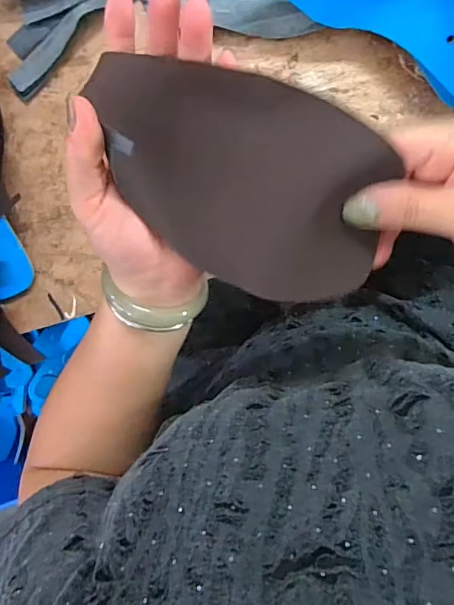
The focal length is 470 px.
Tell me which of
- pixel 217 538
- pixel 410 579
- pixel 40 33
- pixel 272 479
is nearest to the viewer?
pixel 410 579

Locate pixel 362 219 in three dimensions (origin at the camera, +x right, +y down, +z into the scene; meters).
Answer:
(0.070, -0.043, 0.239)

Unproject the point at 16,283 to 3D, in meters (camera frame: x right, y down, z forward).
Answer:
(-0.195, -0.018, 0.434)

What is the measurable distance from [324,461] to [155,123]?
0.212 m

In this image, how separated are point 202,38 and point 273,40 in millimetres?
216

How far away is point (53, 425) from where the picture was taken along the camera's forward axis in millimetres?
375

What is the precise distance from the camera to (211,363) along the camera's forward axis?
55.6 cm

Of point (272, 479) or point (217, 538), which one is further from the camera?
point (272, 479)

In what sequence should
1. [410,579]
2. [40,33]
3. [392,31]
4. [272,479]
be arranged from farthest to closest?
1. [40,33]
2. [392,31]
3. [272,479]
4. [410,579]

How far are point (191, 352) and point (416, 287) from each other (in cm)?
26.5

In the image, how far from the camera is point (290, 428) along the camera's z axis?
29.6 cm

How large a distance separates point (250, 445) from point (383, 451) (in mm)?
73

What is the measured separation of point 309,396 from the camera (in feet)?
1.047

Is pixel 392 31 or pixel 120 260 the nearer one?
pixel 120 260

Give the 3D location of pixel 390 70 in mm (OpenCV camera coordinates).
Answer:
(142, -202, 393)

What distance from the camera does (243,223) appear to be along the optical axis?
238mm

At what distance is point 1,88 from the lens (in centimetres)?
43.1

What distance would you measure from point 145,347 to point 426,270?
0.354m

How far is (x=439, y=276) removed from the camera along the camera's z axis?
524 millimetres

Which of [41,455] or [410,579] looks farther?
[41,455]

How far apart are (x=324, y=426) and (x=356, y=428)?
0.021 meters

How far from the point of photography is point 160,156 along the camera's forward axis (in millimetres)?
257

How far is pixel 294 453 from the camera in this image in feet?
0.925
